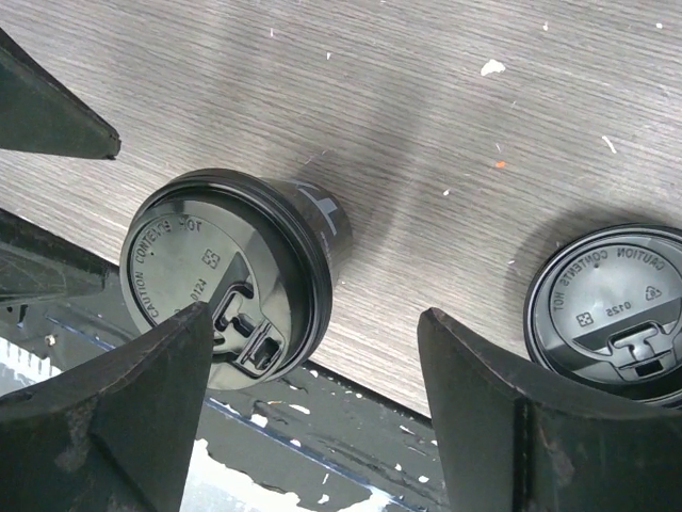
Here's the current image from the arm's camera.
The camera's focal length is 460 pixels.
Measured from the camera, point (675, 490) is 48mm away.
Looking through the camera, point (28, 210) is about 329mm away.
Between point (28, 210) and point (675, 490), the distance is 390mm.
